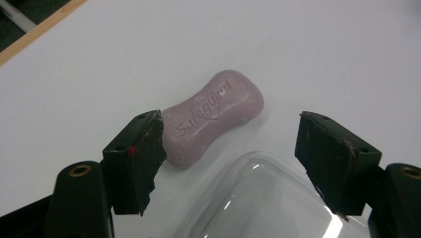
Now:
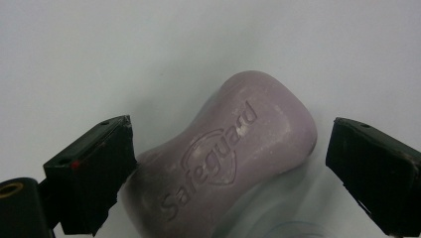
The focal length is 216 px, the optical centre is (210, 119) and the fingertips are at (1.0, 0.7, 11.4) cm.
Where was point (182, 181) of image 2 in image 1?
[189, 117]
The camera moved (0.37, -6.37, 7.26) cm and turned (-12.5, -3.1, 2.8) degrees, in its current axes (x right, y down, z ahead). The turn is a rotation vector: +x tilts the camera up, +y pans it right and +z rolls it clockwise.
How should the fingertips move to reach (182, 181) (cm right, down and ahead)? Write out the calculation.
Same point in image 1: (189, 117)
Lens distortion: small
Corrected for the turn = (189, 117) rotated by (12.5, 3.1, -2.8) degrees = (199, 70)
Parallax in y = 70 - 181 = -111 px
Pixels from centre = 70 - 119 = -49 px
Depth = (focal length * move down - pixels from centre * move ahead) / parallax = (216 * (-6.37) - (-49) * 7.26) / (-111) = (-1375.92 - (-355.74)) / (-111) = -1020.18 / (-111) = 9.2 cm
Right of the camera = (x - centre x) * depth / focal length = (182 - 210) * 9.2 / 216 = -1.2 cm
Down from the camera = (y - centre y) * depth / focal length = (181 - 119) * 9.2 / 216 = 2.6 cm
From the fingertips = (right, down, depth) - fingertips = (-1.2, 2.6, 9.2) - (1.0, 0.7, 11.4) = (-2.2, 1.9, -2.2) cm
Would the fingertips close on that exact spot? maybe
